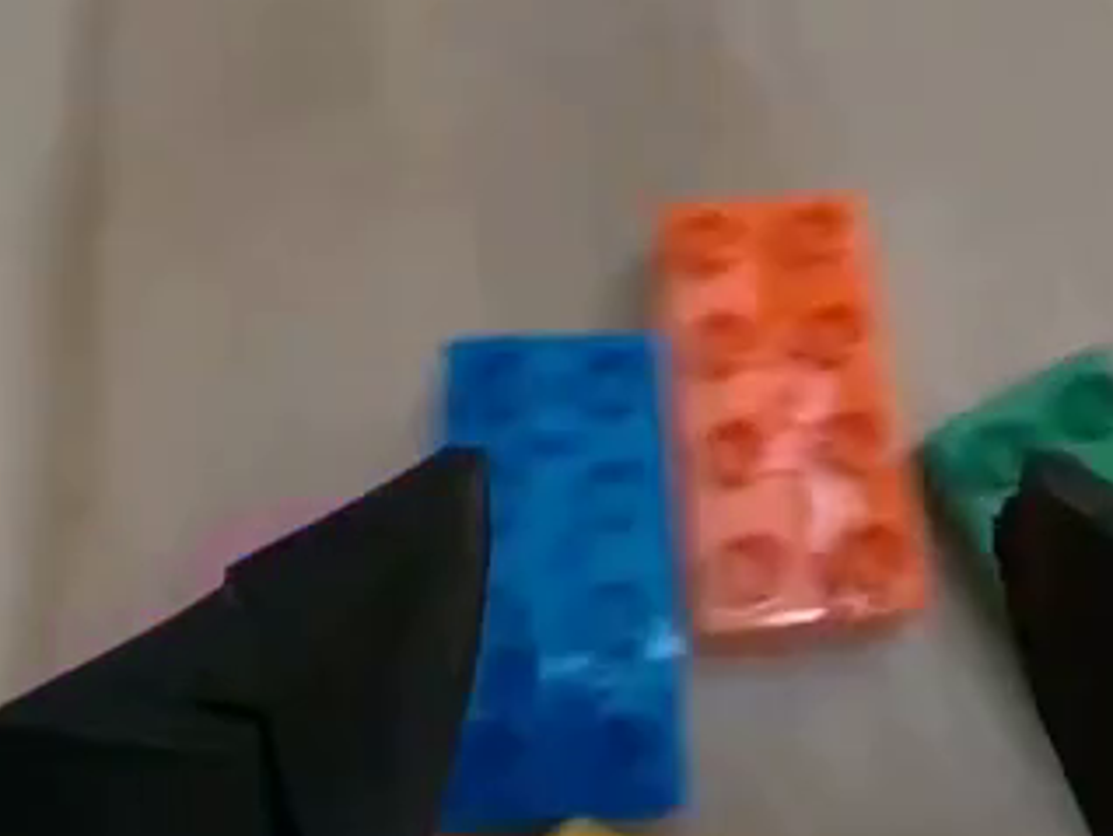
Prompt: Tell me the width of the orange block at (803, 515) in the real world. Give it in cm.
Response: 3.0 cm

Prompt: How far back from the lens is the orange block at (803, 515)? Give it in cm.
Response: 15.4 cm

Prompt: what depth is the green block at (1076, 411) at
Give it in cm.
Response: 16.1 cm

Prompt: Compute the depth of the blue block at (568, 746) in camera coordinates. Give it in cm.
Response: 14.2 cm

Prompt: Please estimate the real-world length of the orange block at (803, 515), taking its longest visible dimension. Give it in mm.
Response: 62 mm

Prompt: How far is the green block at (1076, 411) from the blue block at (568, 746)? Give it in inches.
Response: 3.3 in

